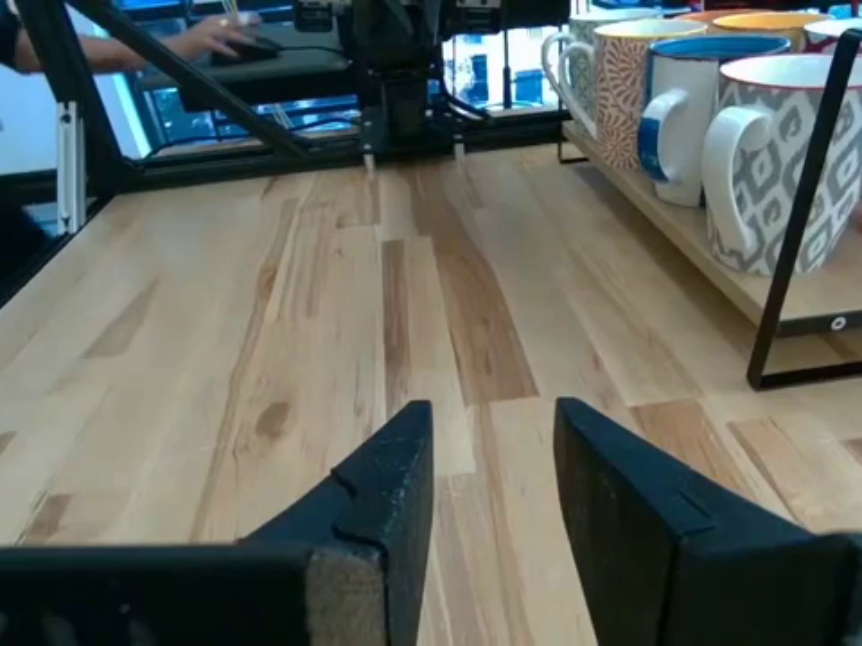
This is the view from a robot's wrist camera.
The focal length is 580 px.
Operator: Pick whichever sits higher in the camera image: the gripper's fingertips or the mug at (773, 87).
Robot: the mug at (773, 87)
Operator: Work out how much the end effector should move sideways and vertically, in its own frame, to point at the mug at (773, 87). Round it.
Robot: right: 15 cm, up: 6 cm
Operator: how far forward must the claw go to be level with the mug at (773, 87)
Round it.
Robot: 20 cm
